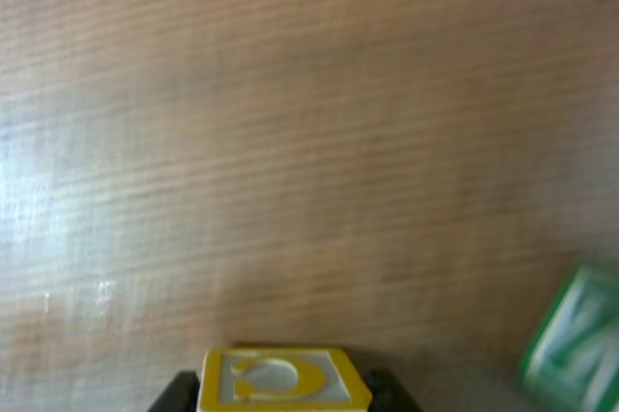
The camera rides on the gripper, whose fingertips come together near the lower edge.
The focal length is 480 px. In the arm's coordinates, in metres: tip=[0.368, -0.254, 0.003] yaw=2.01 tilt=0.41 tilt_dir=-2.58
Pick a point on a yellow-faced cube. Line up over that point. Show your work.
Yellow-faced cube: at (282, 409)
Going straight down, the gripper lands at: (284, 398)
Error right in the picture ≈ 0.001 m
Error up in the picture ≈ 0.005 m, after correcting for the viewing angle (in raw pixels, the point is below the landing spot)
Picture right, in the arm's axes = (cos(yaw), sin(yaw)) = (cos(2.01), sin(2.01)) = (-0.425, 0.905)
Picture up, in the arm's axes = (-sin(yaw), cos(yaw)) = (-0.905, -0.425)
Move = error right × picture right + error up × picture up = 0.001 × (-0.425, 0.905) + 0.005 × (-0.905, -0.425) = (-0.005, -0.001) m
Goal = tip + move = (0.368, -0.254) + (-0.005, -0.001) = (0.363, -0.255) m
Distance to move = √((-0.005)² + (-0.001)²) = 0.005 m
Lined up to begin with (within 0.02 m)? 0.005 < 0.02, so yes
